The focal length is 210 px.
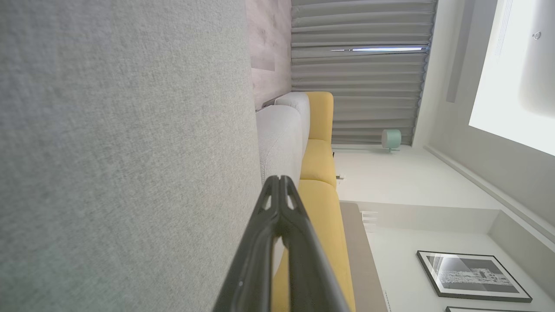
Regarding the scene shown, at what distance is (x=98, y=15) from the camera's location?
10.9 centimetres

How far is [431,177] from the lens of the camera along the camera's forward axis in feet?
7.781

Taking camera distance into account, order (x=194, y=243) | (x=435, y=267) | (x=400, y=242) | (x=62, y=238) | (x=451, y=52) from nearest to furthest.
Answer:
(x=62, y=238), (x=194, y=243), (x=435, y=267), (x=400, y=242), (x=451, y=52)

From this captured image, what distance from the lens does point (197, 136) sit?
0.202 m

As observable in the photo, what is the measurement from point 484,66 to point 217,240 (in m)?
3.293

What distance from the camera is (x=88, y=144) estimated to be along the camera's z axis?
0.108m

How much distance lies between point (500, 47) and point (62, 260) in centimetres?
340.5

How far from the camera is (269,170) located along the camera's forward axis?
25.89 inches

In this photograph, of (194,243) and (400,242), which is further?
(400,242)

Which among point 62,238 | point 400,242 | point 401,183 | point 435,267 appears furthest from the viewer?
point 401,183

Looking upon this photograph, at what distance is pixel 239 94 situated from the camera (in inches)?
12.25

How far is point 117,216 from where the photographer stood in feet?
0.410

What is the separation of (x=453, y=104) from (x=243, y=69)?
140.42 inches

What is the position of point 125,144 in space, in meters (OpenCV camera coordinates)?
(-0.094, -0.013, 0.129)

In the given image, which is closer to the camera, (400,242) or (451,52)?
(400,242)

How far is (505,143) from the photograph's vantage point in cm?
198.9

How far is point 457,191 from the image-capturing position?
2.068m

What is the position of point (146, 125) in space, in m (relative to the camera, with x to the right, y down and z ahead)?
(-0.090, -0.027, 0.144)

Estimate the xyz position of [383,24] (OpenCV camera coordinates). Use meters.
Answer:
(1.511, -2.011, 2.953)

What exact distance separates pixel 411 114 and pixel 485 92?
42.36 inches

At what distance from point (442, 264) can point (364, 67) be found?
2.790m

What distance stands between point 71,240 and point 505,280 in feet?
7.537

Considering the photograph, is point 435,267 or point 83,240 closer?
point 83,240
